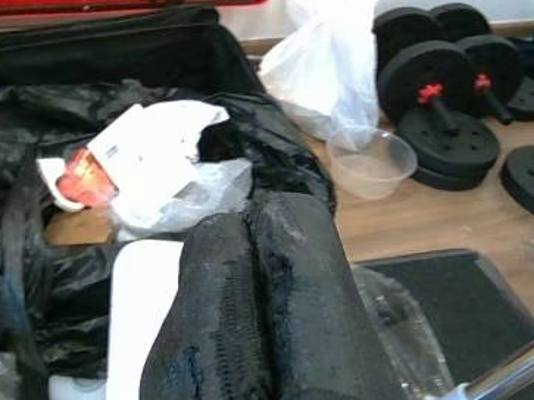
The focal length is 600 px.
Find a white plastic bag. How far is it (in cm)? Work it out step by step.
Location: (319, 71)
Opposite edges: (272, 49), (373, 54)
Size in pixels = √((373 − 272)² + (54 − 49)²) = 101 px
Actual size ≈ 21.0 cm
Depth = focal length × actual size / size in pixels = 600 × 21.0 / 101 = 124.8 cm
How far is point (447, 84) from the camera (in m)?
1.282
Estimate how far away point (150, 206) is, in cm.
81.3
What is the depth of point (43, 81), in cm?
92.8
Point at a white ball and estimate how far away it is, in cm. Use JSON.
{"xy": [77, 399], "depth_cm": 72.0}
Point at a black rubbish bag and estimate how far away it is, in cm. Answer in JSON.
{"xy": [31, 296], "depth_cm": 65.9}
